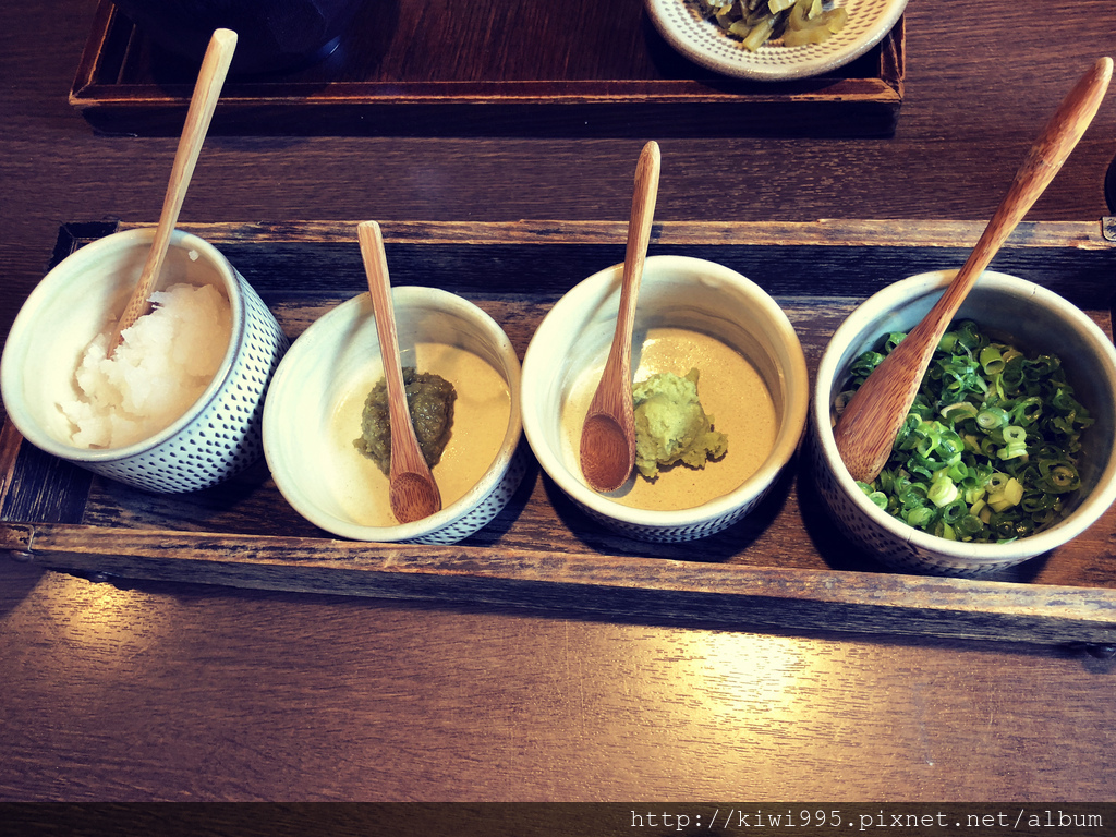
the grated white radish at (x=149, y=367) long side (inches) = 2.3
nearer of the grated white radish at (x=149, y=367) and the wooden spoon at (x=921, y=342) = wooden spoon
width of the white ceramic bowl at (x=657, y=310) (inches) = 2.9
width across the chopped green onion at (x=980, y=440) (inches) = 2.5
